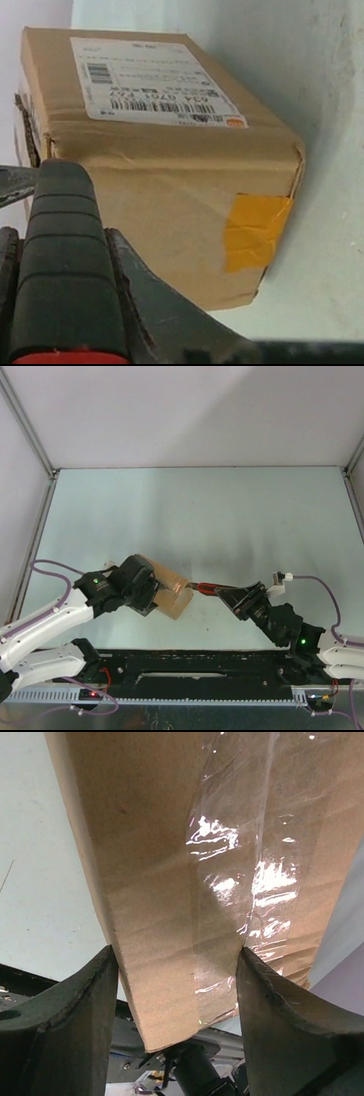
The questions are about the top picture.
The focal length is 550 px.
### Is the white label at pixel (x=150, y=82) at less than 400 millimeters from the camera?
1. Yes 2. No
1. Yes

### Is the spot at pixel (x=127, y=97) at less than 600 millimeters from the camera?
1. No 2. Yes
2. Yes

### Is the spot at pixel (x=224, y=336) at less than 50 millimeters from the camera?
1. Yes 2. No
2. No

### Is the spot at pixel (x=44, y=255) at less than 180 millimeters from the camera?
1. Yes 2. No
1. Yes

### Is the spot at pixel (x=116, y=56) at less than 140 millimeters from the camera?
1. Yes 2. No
2. No

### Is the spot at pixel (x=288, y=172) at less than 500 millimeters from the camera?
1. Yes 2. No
1. Yes

